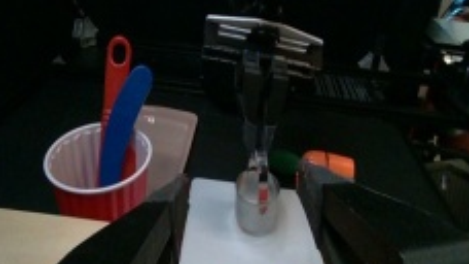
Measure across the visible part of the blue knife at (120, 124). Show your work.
Physical span ≈ 2.6 cm
Endpoints: (107, 120), (132, 129)
Span in pixels = √((132 − 107)² + (129 − 120)²) = 27 px
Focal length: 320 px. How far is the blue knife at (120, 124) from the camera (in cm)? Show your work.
Depth = focal length × physical span / span in pixels = 320 × 2.6 / 27 = 30.8 cm
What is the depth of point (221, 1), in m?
0.83
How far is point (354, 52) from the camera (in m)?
0.95
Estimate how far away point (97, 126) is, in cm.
34.9
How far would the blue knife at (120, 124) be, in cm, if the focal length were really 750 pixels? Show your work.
Depth = focal length × physical span / span in pixels = 750 × 2.6 / 27 = 72.2 cm
